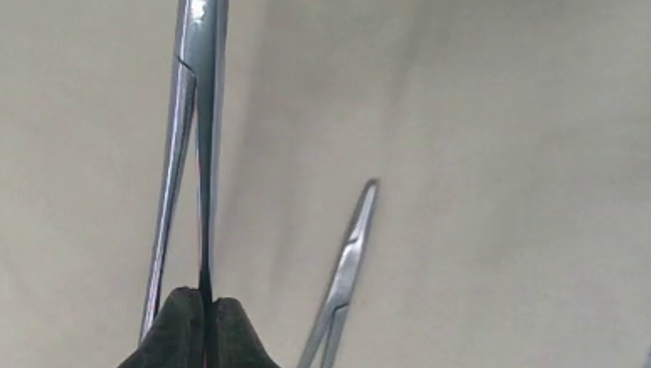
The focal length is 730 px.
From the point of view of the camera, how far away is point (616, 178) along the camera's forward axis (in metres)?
0.227

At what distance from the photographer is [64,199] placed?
9.26 inches

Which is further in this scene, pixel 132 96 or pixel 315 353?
pixel 315 353

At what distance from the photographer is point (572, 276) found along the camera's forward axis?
0.237 m

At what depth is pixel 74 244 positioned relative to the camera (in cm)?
24.0

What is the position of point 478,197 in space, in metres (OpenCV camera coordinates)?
(0.045, 0.004, 0.230)

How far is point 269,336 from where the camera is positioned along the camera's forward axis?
0.248 metres

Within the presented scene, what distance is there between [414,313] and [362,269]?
23 millimetres

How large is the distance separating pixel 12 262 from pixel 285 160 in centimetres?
10.4

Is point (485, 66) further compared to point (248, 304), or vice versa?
point (248, 304)

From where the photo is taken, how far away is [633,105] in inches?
8.69

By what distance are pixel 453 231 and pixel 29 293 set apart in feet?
0.481

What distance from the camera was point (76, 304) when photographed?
0.810 ft

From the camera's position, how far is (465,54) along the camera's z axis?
218 millimetres

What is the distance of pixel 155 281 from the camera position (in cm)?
24.2

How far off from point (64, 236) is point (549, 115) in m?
0.158

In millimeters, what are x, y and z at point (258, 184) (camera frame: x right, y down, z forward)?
(-22, 0, 232)

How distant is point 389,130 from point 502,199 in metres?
0.040

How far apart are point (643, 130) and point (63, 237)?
183mm

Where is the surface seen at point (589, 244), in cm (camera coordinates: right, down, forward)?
(7.9, 1.9, 23.4)
